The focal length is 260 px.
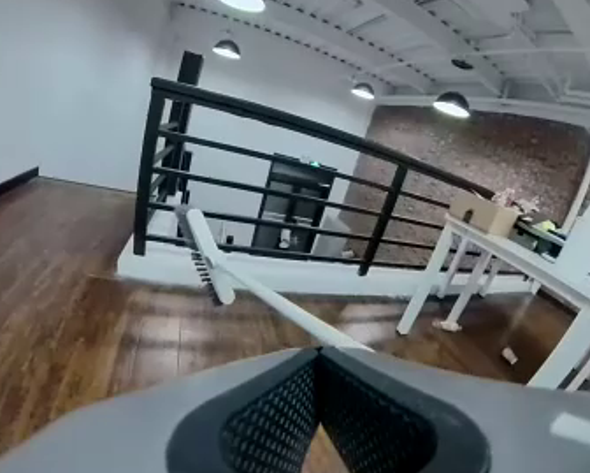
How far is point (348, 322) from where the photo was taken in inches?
57.80

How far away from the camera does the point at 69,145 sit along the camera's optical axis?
3415 mm

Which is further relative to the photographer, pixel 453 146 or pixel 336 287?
pixel 453 146

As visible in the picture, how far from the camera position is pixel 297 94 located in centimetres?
573.6

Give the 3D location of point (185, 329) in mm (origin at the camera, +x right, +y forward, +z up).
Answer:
(-482, 1100, -410)

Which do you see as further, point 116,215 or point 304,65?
point 304,65

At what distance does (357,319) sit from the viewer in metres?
1.517

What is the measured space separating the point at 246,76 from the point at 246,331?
18.727 ft

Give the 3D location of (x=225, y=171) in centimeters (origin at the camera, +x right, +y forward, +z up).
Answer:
(-156.2, 575.9, 144.6)

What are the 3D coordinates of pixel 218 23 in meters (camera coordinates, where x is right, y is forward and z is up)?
(-1.705, 4.626, 4.517)

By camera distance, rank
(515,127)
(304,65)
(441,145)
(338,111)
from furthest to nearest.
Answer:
(338,111), (304,65), (441,145), (515,127)

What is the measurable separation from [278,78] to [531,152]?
17.068ft

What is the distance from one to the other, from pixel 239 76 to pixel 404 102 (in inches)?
151.90

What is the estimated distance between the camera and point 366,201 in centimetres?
667.9

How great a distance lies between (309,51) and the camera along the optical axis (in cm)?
538.6

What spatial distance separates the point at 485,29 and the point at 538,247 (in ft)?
10.834

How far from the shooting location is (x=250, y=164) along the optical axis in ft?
19.587

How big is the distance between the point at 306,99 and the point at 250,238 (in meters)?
3.606

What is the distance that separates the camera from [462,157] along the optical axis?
4115mm

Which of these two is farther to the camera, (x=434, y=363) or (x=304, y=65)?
(x=304, y=65)

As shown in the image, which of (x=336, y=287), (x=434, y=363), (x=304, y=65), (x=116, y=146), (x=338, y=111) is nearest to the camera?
(x=434, y=363)

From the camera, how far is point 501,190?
3.414 meters

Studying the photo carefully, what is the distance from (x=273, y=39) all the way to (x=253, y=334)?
6.224 metres
